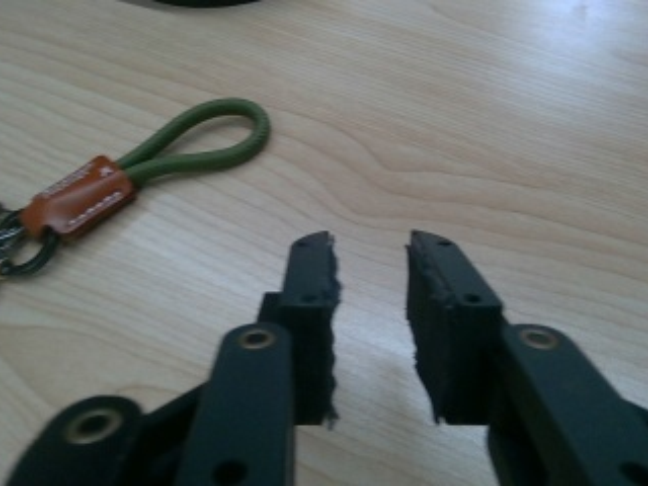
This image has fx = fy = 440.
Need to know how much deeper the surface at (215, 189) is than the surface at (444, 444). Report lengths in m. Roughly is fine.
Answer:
0.05 m
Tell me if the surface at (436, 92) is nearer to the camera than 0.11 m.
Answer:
no
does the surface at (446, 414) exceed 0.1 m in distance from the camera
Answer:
no
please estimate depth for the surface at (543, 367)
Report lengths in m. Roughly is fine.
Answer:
0.06 m
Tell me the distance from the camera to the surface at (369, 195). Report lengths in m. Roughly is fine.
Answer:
0.17 m
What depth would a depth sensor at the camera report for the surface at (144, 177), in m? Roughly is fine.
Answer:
0.18 m
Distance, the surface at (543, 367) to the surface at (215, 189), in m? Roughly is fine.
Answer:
0.15 m
